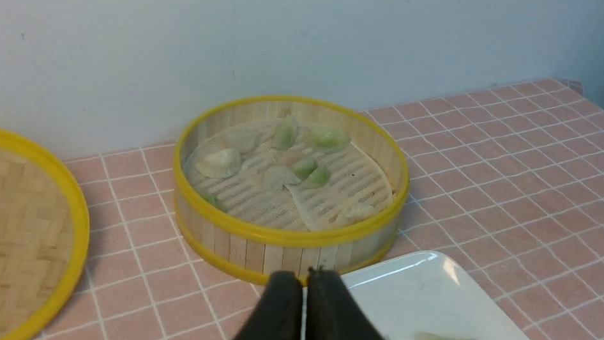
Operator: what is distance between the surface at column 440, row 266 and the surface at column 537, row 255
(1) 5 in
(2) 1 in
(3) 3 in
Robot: (1)
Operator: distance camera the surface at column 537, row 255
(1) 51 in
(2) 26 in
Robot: (2)
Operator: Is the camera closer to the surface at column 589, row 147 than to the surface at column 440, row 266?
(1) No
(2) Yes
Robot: (1)
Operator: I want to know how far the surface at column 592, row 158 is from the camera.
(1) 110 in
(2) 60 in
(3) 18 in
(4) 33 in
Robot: (4)
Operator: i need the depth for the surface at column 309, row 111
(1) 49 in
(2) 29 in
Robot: (2)
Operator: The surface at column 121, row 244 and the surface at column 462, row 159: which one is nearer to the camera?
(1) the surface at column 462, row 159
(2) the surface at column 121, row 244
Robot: (2)
